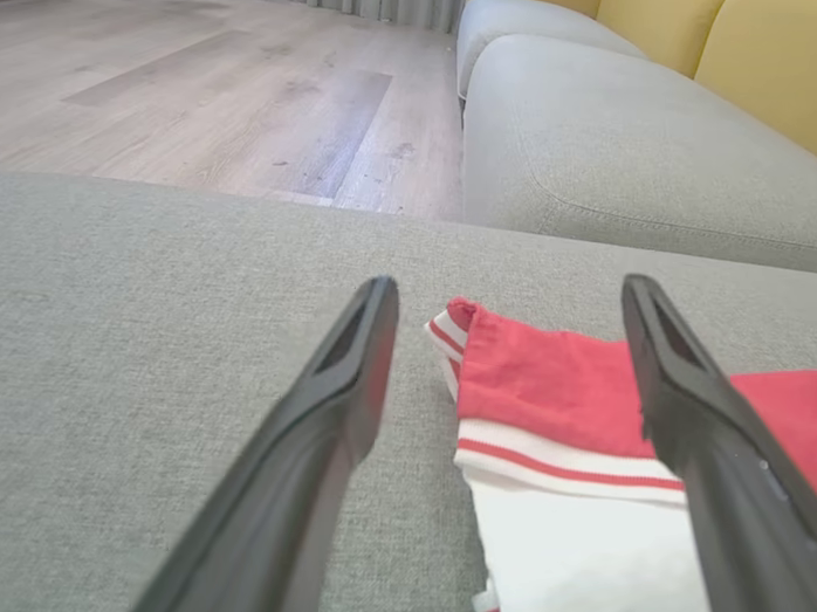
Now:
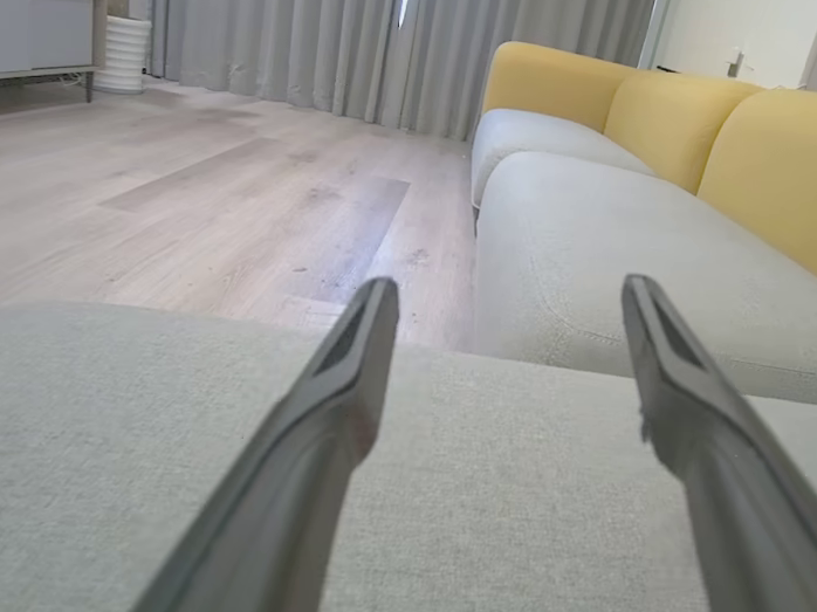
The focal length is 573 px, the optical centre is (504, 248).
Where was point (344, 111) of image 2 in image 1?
[319, 2]
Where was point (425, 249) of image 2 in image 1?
[410, 143]
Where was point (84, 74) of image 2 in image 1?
out of view
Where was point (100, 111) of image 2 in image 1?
[56, 4]
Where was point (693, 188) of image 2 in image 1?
[690, 72]
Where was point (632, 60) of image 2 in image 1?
out of view
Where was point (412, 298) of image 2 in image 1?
[399, 193]
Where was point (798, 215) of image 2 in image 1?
[800, 96]
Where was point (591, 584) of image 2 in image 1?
hidden
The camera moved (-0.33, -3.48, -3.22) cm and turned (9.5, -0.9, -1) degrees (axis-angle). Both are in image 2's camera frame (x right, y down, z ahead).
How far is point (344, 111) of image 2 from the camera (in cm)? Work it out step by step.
Same point in image 1: (319, 2)
Lens distortion: small
Without the rotation = (319, 2) rotated by (-9.5, 0.9, 1) degrees = (342, 106)
Parallax in y = 106 - 111 = -5 px, too small to triangulate
Depth by eye: about 359.8 cm
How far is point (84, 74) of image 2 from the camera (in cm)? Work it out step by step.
Same point in image 1: out of view, so can't triangulate
Depth by eye: about 241.8 cm
